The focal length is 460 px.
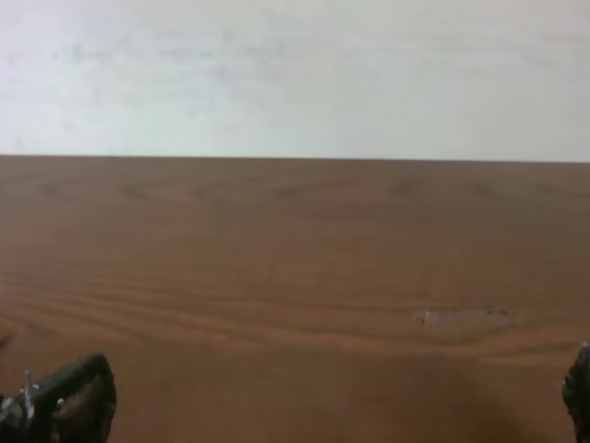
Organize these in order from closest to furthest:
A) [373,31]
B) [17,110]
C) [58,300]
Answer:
[58,300]
[373,31]
[17,110]

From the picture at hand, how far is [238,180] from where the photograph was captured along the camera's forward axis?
0.576m

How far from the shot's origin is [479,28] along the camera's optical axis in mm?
503

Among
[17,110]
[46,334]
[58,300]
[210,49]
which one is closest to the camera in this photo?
[46,334]

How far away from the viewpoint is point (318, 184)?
54.8 centimetres

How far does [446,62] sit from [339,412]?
1.387ft

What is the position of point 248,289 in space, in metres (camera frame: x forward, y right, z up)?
(0.386, -0.038, -0.057)

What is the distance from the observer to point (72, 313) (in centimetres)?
37.9

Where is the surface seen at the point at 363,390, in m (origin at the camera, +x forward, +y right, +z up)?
(0.287, 0.044, -0.108)

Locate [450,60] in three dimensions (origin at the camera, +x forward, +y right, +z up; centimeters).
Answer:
(52.4, 18.4, 18.9)

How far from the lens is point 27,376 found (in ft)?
1.064

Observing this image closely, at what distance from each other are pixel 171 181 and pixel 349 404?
395mm

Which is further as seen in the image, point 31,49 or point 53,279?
point 31,49

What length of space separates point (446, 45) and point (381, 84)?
0.086 metres

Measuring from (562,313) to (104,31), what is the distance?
59.7 centimetres

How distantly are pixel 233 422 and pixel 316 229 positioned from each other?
224 millimetres

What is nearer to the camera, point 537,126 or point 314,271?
point 314,271

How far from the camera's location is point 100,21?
0.585 metres

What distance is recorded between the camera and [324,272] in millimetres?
398

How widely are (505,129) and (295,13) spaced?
0.291 m

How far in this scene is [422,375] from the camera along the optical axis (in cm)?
29.3

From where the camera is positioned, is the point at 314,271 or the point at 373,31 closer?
the point at 314,271

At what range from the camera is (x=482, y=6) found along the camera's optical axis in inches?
19.37
